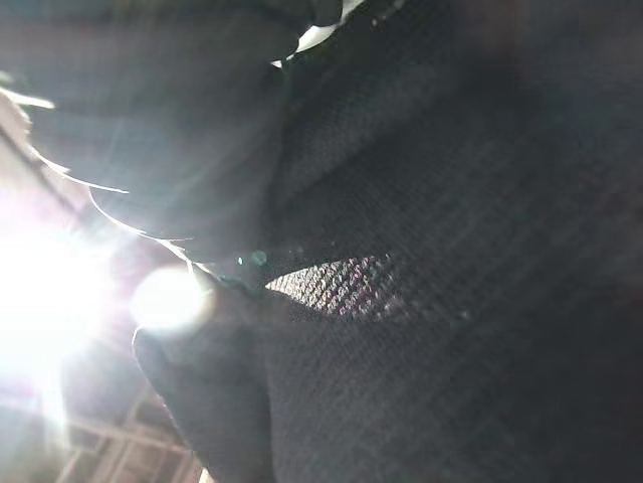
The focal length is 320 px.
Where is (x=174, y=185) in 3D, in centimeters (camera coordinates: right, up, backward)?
(-2.6, 1.4, -6.2)

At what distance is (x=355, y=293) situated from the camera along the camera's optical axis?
0.178 feet

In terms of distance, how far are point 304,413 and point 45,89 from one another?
0.218ft

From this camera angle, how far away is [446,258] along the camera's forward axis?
52 mm

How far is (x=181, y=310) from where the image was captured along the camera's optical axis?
8.3 centimetres

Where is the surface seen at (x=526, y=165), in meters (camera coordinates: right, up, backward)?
(0.031, 0.013, -0.044)

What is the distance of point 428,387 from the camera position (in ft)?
0.180

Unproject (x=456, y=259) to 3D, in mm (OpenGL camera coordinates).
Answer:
(25, 0, -53)

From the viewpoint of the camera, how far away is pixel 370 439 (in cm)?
5.4

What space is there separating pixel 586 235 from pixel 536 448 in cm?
3.3

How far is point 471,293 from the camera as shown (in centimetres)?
5.3

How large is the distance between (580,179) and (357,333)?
3.9cm

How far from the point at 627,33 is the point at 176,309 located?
9.7 centimetres

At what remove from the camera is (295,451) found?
0.062m

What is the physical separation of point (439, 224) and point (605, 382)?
0.032 metres

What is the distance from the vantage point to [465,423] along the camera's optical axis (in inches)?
2.13

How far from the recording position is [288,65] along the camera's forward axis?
59 millimetres
